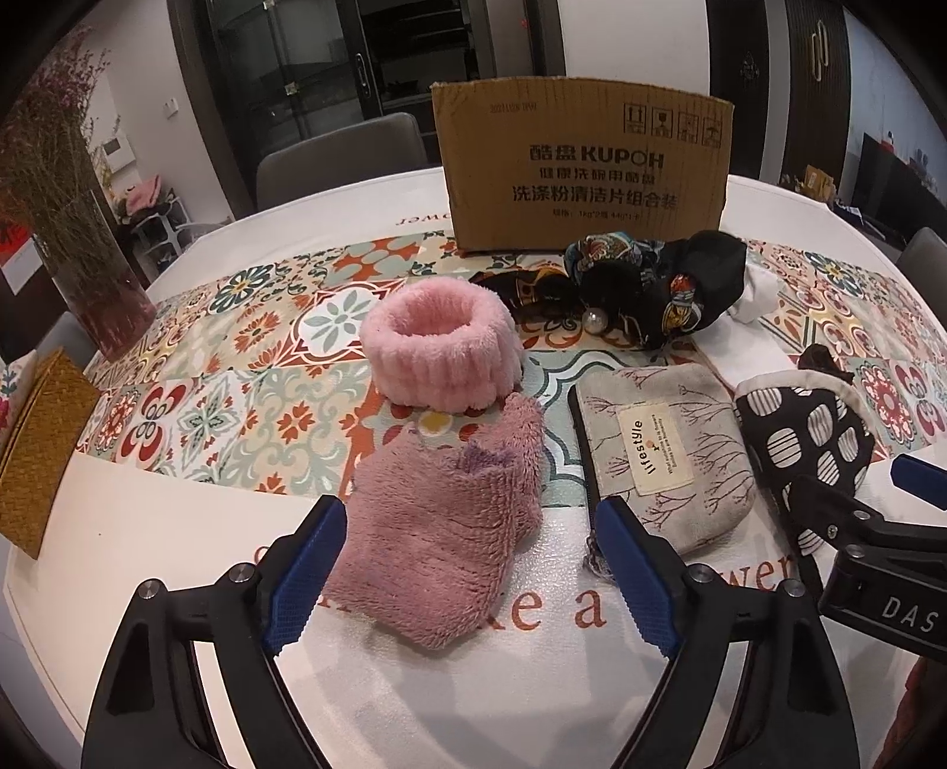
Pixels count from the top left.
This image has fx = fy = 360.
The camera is 6.1 inches above the work surface.
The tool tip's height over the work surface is 1.3 inches.
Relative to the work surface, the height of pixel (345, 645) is 0.0 inches.
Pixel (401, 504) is 1.5 inches above the work surface.
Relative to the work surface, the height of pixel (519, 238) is 0.7 inches.
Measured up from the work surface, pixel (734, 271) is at 2.3 inches.
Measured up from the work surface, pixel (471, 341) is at 1.9 inches.
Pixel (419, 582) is 1.1 inches above the work surface.
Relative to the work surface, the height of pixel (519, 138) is 4.1 inches.
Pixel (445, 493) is 1.8 inches above the work surface.
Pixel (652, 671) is 0.0 inches above the work surface.
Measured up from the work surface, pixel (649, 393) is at 0.6 inches.
